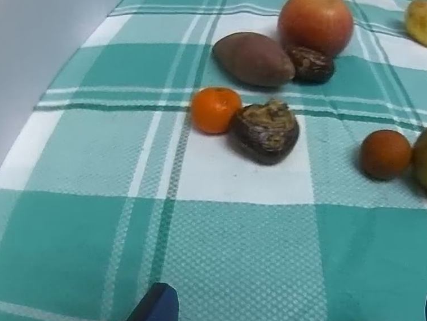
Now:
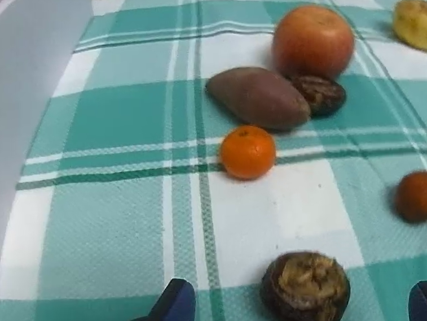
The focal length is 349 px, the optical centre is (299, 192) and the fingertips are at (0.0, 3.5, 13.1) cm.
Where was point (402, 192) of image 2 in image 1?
[365, 146]
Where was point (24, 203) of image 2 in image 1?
[36, 120]
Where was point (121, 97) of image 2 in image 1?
[138, 52]
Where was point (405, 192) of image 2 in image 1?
[368, 146]
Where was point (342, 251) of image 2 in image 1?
[294, 188]
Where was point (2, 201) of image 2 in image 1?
[17, 118]
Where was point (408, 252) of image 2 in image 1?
[362, 202]
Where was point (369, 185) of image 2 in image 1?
[337, 141]
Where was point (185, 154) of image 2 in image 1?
[179, 97]
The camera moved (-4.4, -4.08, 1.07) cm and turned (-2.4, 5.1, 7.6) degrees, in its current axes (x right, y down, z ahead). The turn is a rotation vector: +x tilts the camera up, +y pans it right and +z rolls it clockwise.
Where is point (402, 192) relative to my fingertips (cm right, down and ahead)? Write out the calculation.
Same point in image 1: (365, 146)
Lens distortion: small
Without the rotation = (365, 146) rotated by (2.4, -5.1, -7.6) degrees = (326, 125)
Parallax in x = 326 - 402 = -76 px
Pixels from centre = 326 - 299 = 27 px
Depth = (focal length · move right - pixels from centre · move ahead) / parallax = (349 · (-4.4) - 27 · 1.07) / (-76) = (-1535.6 - 28.89) / (-76) = -1564.49 / (-76) = 20.6 cm
Right of the camera ≈ 6.3 cm
Down from the camera ≈ 0.0 cm
From the fingertips = (right, down, depth) - fingertips = (6.3, 0.0, 20.6) - (0.0, 3.5, 13.1) = (6.3, -3.5, 7.5) cm
Is that point where the fingertips would close? no
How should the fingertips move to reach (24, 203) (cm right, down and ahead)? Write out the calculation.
Same point in image 1: (36, 120)
Lens distortion: too large to triangulate
Estimated depth ≈ 17.1 cm
Right of the camera ≈ -17.5 cm
Down from the camera ≈ 0.7 cm
From the fingertips = (right, down, depth) - fingertips = (-17.5, 0.7, 17.1) - (0.0, 3.5, 13.1) = (-17.5, -2.8, 4.0) cm
Is that point where the fingertips would close? no
